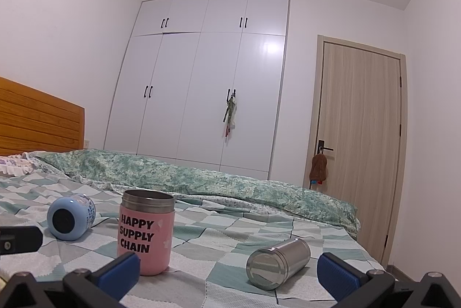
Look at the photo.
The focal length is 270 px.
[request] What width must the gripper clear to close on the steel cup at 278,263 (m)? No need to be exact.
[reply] 0.06 m
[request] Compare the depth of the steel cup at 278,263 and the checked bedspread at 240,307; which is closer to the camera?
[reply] The checked bedspread
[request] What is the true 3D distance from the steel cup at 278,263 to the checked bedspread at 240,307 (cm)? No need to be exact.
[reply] 10 cm
